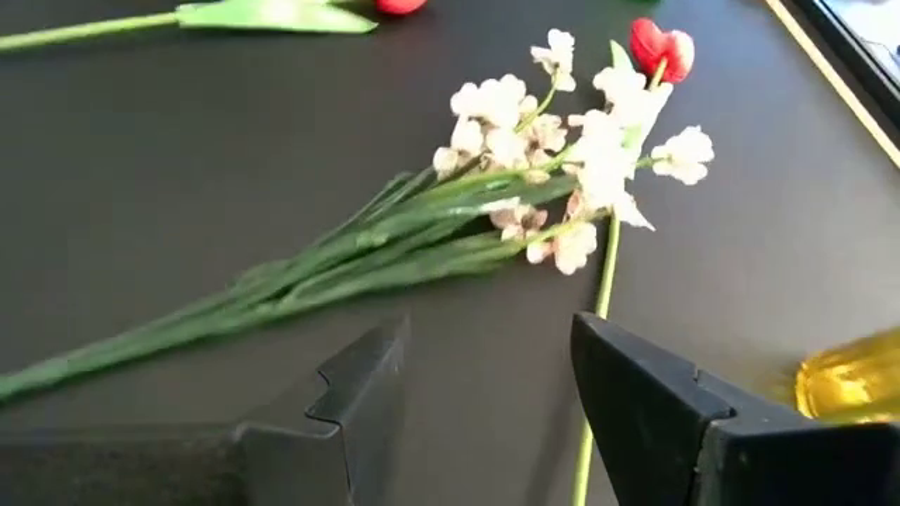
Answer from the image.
Operator: Suppose a coordinate system puts the yellow vase at x=848, y=378 at a higher x than the stem at x=54, y=35. Toward which image side, left or right, does x increase?
Robot: right
Operator: If the image were mistakenly rotated 180 degrees, which side of centre would the stem at x=54, y=35 land on, right or left?
Robot: right
Operator: A horizontal line sweeps down the photo from the top edge. Which of the stem at x=54, y=35 or the yellow vase at x=848, y=378 does it touch first?
Robot: the stem
